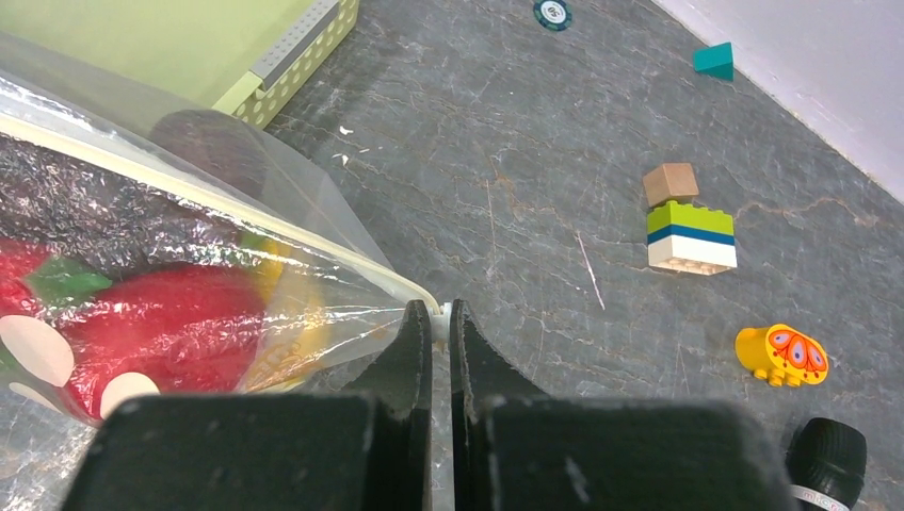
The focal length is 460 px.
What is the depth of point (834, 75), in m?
0.475
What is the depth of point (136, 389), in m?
0.159
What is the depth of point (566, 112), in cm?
42.5
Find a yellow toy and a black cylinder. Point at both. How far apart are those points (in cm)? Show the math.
Yellow toy: at (786, 359), depth: about 37.4 cm
Black cylinder: at (826, 451), depth: about 35.8 cm
Difference in the image plane: about 7.2 cm
Depth difference = 37.4 - 35.8 = 1.6 cm
Total distance = sqrt(difference in the image plane^2 + depth difference^2) = sqrt(7.2^2 + 1.6^2) = 7.4 cm
